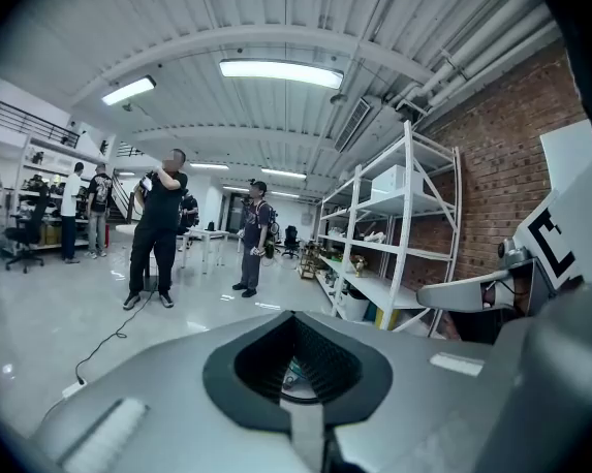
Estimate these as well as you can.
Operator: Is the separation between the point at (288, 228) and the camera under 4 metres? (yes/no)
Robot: No
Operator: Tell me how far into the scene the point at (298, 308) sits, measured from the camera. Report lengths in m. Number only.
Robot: 2.0
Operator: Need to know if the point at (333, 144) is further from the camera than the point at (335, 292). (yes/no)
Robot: Yes
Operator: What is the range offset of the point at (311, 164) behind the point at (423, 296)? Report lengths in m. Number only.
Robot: 3.7
